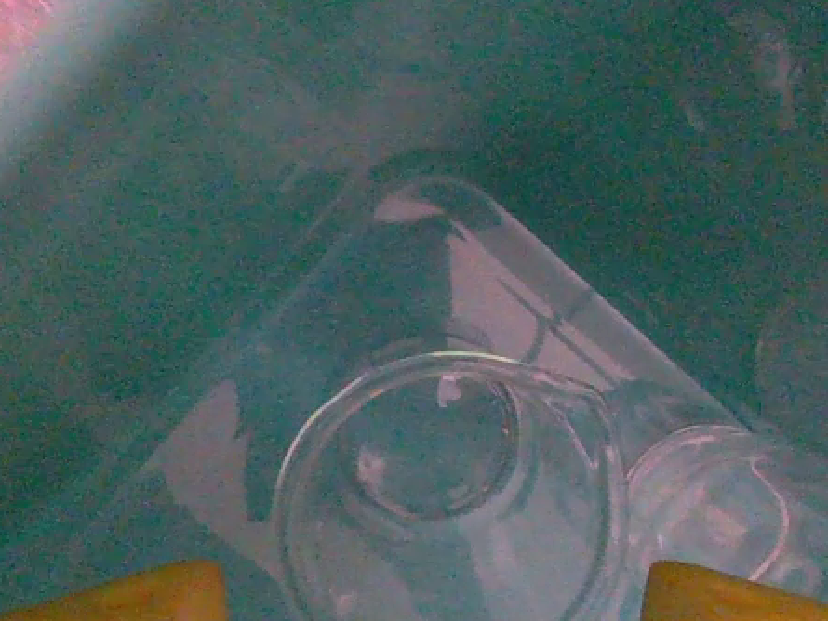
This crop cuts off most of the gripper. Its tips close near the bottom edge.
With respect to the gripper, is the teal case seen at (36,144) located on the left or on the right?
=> For the teal case seen at (36,144), it's left.
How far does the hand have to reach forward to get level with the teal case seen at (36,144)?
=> 0.084 m forward.
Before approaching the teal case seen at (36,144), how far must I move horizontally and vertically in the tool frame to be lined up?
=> It's 0.084 m left and 0.040 m up.
